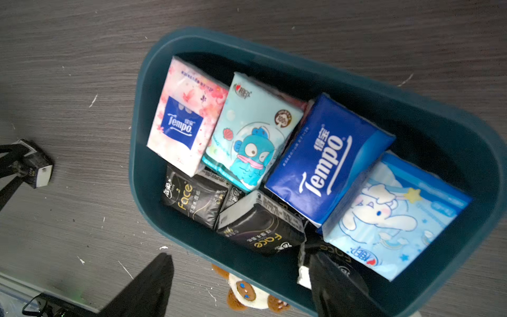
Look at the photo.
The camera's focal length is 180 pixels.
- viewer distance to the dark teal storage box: 135 millimetres
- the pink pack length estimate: 73 millimetres
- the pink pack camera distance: 134 millimetres
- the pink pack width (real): 49 millimetres
